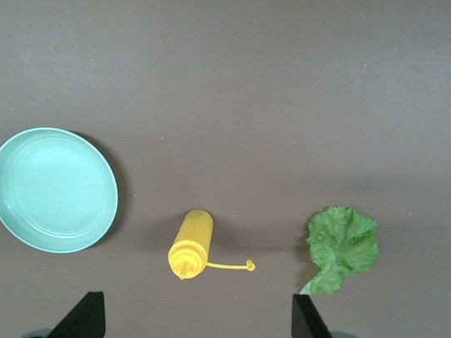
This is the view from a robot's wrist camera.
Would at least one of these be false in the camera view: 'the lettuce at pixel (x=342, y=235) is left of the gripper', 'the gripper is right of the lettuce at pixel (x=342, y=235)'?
yes

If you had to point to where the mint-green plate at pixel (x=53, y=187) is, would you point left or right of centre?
left

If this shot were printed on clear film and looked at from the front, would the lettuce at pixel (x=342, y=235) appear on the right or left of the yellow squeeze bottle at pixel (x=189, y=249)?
right

